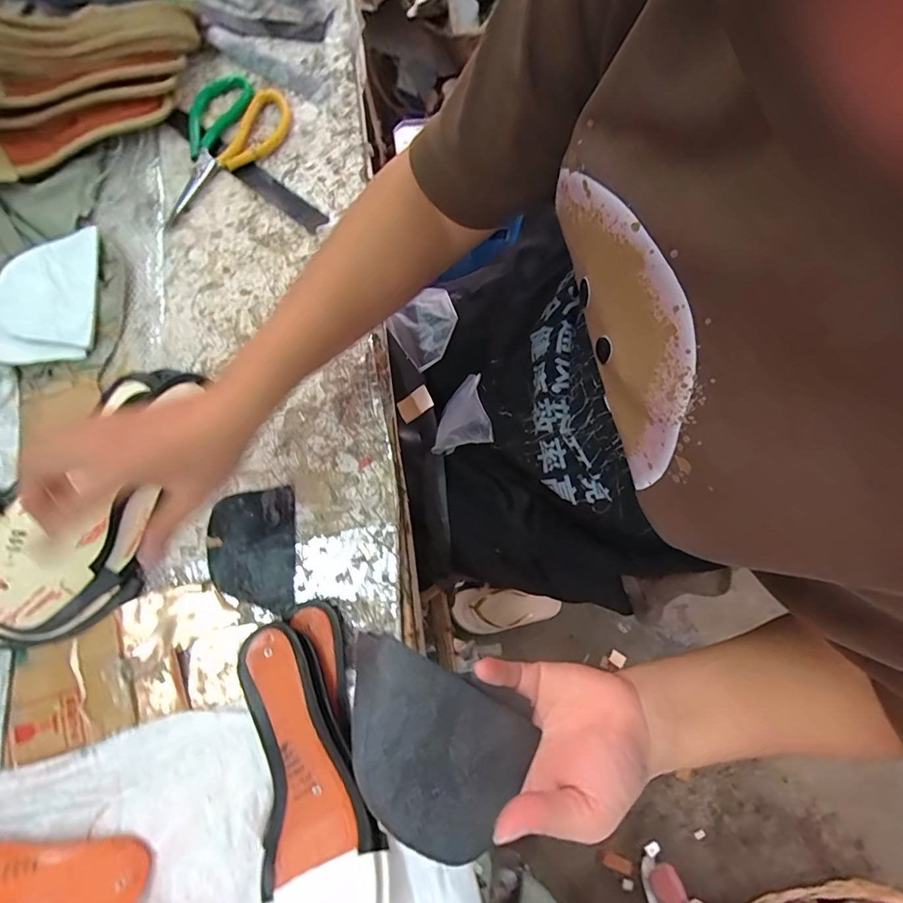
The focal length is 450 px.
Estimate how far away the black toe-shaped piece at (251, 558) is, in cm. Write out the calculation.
Edges: (277, 486), (277, 615)
Actual span parallel to the image plane ≈ 11.6 cm
Span in pixels = 615 - 486 = 129 px
Depth = focal length · actual span / span in pixels = 450 · 11.6 / 129 = 40.5 cm
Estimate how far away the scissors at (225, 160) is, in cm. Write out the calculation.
Edges: (169, 214), (292, 125)
Actual span parallel to the image plane ≈ 16.0 cm
Span in pixels = √((292 - 169)² + (214 - 125)²) = 152 px
Depth = focal length · actual span / span in pixels = 450 · 16.0 / 152 = 47.4 cm
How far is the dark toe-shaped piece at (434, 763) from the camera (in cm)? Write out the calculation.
Edges: (351, 650), (540, 738)
Actual span parallel to the image plane ≈ 12.2 cm
Span in pixels = √((540 - 351)² + (738 - 650)²) = 208 px
Depth = focal length · actual span / span in pixels = 450 · 12.2 / 208 = 26.4 cm
